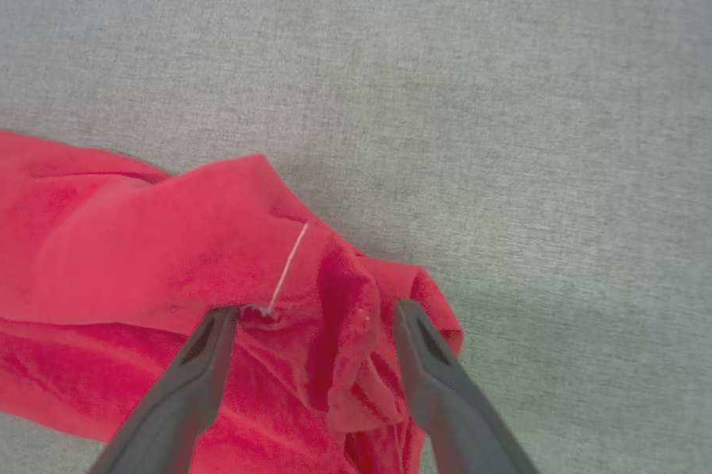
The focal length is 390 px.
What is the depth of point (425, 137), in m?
0.16
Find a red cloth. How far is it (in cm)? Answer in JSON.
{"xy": [34, 259], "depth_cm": 14.6}
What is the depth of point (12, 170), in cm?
15.7
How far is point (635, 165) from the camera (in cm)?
15.0
